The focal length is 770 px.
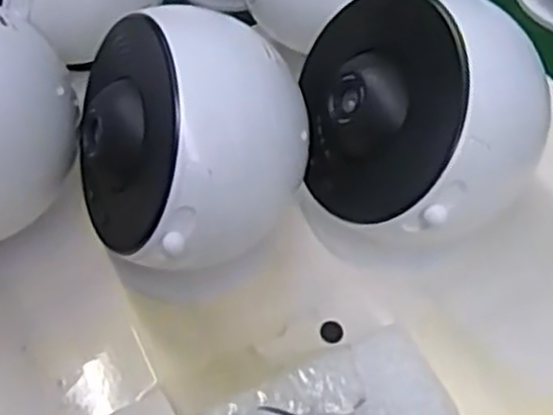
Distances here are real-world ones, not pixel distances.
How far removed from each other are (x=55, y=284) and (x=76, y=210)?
0.041 meters

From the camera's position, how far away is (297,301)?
360 mm

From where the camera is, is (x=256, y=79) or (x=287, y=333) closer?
(x=256, y=79)

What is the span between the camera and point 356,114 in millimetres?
310

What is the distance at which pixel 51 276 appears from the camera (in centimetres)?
37.1

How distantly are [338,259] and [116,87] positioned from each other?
13.7 centimetres

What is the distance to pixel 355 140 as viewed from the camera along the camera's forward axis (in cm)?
31.5

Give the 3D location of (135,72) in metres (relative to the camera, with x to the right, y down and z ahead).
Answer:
(-0.057, -0.055, 0.306)

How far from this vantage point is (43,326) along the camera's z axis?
0.355m

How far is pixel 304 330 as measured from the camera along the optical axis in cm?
35.3

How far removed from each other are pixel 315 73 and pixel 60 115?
0.113 meters

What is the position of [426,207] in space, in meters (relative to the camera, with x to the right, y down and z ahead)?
(0.056, 0.000, 0.294)

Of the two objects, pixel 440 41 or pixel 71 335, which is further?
pixel 71 335

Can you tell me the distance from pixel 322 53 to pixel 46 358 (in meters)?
0.184

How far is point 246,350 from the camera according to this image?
345mm

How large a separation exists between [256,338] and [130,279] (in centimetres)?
6.5

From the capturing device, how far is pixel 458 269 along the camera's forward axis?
1.190ft

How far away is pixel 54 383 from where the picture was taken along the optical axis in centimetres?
33.7

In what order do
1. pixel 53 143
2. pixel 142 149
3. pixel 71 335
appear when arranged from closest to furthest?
pixel 142 149, pixel 53 143, pixel 71 335

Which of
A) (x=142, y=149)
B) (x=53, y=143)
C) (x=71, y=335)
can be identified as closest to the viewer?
(x=142, y=149)

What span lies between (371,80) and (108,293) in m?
0.168

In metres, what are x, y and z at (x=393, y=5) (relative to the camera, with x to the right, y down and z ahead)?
(0.047, -0.082, 0.312)
